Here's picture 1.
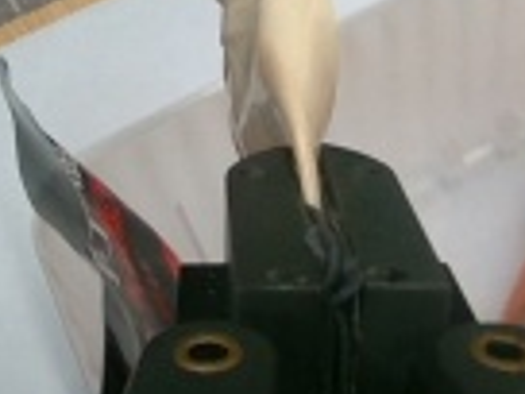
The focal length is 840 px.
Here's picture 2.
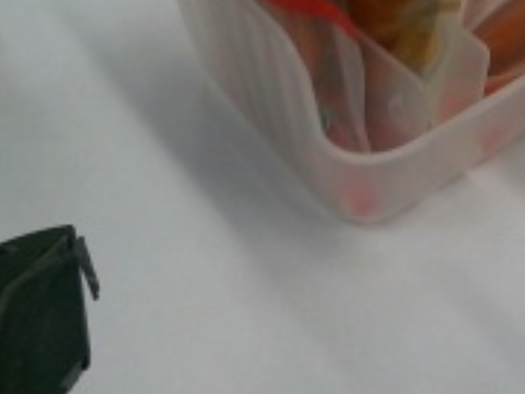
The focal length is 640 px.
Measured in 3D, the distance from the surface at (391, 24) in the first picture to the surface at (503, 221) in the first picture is 3.6 in.
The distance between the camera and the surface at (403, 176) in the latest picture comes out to 8.5 in.
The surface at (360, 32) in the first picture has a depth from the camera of 10.2 in.
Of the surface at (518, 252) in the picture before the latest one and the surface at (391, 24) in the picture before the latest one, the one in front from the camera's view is the surface at (391, 24) in the picture before the latest one.
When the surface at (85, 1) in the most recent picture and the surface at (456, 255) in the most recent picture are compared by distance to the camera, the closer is the surface at (456, 255) in the most recent picture.
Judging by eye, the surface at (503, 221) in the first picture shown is 12.2 in from the camera.
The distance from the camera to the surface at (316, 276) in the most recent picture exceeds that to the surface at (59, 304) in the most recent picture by 5.8 in.
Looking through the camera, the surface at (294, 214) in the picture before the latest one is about 3.7 in away.
